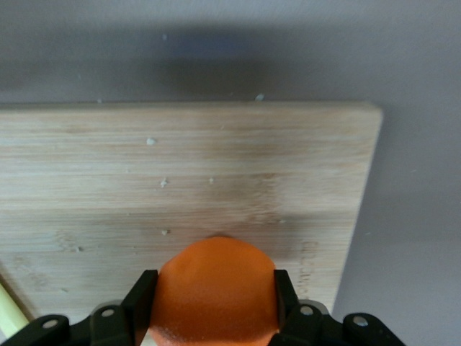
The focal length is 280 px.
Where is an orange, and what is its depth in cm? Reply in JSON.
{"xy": [215, 298], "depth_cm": 12.4}
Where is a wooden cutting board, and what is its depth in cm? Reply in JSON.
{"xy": [111, 187], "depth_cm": 15.2}
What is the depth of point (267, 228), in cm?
16.7
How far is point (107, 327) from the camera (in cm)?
10.0
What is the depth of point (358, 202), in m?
0.158
